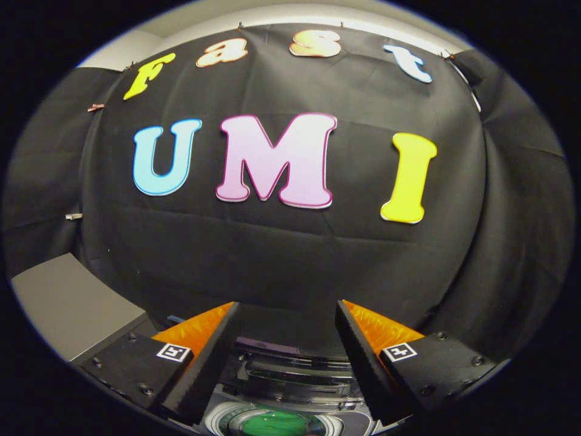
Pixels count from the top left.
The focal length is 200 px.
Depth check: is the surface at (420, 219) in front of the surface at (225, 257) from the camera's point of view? yes
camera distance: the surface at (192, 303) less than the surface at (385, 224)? no
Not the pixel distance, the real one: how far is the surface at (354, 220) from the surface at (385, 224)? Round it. 10 centimeters
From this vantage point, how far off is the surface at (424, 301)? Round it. 59 centimeters
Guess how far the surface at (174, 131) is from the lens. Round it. 58 centimeters
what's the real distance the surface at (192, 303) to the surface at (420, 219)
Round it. 95 centimeters
